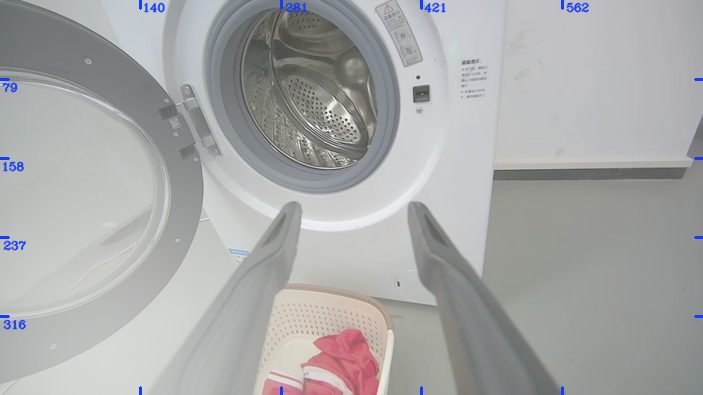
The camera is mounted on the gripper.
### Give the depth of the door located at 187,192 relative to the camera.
0.508 metres

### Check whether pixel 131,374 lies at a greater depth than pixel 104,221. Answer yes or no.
yes

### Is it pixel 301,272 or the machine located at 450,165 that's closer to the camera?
the machine located at 450,165

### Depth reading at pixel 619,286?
0.571 metres

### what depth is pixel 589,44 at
0.711 metres

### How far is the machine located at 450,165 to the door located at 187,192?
0.471 metres

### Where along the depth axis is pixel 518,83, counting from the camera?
0.813 metres

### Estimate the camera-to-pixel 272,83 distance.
0.777 metres

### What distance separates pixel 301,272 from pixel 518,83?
0.843 metres

